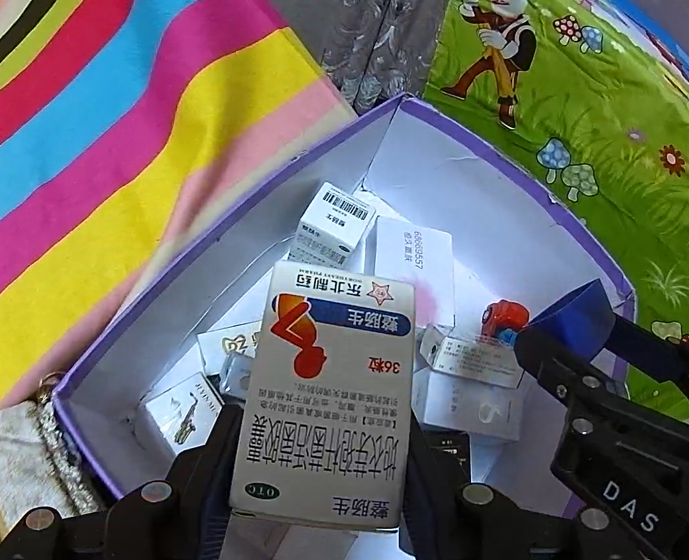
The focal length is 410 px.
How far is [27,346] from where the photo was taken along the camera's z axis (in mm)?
143

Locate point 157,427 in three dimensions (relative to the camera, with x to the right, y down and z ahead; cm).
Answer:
(-11.5, 9.1, 22.2)

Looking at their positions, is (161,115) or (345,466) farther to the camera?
(161,115)

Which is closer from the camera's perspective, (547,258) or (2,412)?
(2,412)

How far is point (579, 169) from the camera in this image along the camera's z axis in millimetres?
483

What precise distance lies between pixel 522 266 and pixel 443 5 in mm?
717

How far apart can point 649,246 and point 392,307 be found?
1.853 feet

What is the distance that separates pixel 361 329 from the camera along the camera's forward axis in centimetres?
10.4

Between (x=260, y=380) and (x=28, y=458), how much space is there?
11.3cm

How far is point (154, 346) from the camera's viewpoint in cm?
20.8

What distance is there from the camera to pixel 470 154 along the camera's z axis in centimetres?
30.0

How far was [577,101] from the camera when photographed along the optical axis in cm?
42.4

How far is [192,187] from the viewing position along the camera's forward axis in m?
0.18

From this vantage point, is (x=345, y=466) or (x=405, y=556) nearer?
(x=345, y=466)

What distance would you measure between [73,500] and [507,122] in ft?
1.99

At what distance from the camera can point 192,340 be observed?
260 mm

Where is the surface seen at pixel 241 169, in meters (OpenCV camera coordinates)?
(-0.053, -0.058, 0.203)
